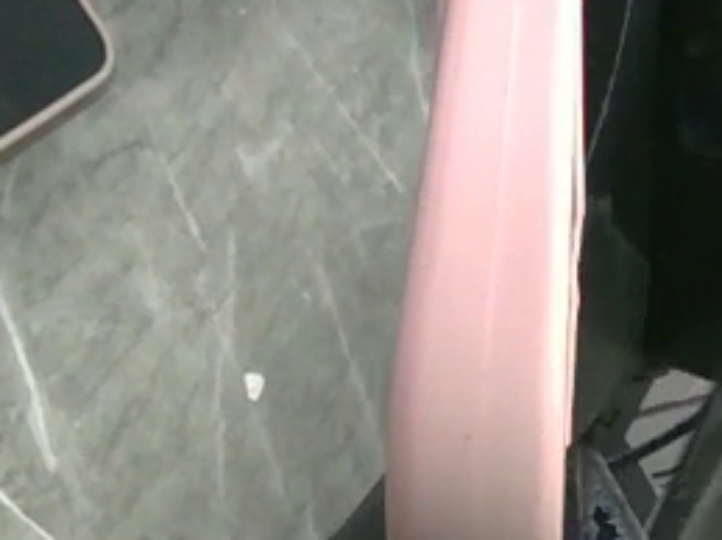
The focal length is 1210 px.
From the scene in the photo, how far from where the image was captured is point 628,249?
0.229m

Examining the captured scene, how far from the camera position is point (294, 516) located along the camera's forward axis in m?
0.431

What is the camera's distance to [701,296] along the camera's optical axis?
0.771ft

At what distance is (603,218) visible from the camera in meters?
0.217

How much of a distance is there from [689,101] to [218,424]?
9.38 inches

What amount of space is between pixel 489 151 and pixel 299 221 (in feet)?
1.225

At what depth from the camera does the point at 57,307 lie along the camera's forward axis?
0.387 metres

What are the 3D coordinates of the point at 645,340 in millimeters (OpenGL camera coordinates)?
(58, -14, -241)

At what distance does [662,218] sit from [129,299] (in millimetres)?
217

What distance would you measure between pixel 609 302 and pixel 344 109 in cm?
28.5

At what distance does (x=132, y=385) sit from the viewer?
399 millimetres

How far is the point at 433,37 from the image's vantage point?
540mm

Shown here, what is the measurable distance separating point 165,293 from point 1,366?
6.3 cm

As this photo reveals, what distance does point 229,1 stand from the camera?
463 millimetres

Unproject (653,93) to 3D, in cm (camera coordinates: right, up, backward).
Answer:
(5.6, 3.4, -22.5)

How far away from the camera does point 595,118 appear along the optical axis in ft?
0.695

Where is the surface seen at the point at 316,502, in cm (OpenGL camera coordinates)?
(-1.4, -8.4, -43.9)
